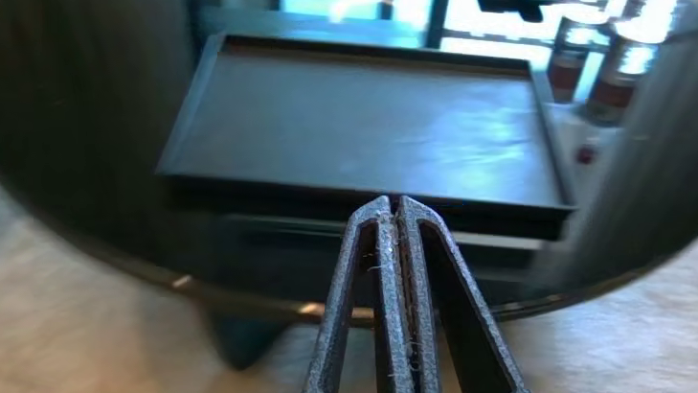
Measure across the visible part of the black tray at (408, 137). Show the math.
True size ≈ 35.1 cm
Endpoints: (177, 119), (554, 149)
Apparent size = √((554 - 177)² + (149 - 119)²) = 378 px
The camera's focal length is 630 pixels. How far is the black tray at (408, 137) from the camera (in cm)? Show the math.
Distance = focal length × true size / apparent size = 630 × 35.1 / 378 = 58.5 cm
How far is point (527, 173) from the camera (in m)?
0.561
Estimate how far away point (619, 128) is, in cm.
63.1
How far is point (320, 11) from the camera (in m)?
0.757
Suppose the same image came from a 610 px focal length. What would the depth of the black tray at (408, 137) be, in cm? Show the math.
Distance = focal length × true size / apparent size = 610 × 35.1 / 378 = 56.6 cm
